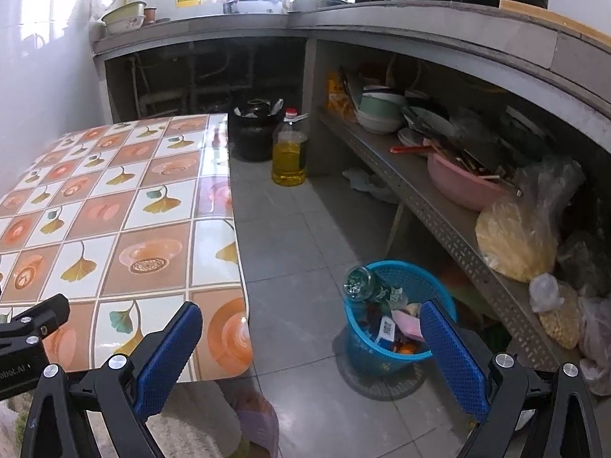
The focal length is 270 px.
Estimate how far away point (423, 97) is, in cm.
94.3
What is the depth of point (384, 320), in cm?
51.9
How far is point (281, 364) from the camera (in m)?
0.606
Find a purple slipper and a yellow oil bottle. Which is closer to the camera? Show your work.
Purple slipper: at (259, 428), depth ≈ 43.3 cm
Yellow oil bottle: at (288, 164), depth ≈ 114.7 cm
Comparison: 43.3 < 114.7
Answer: purple slipper
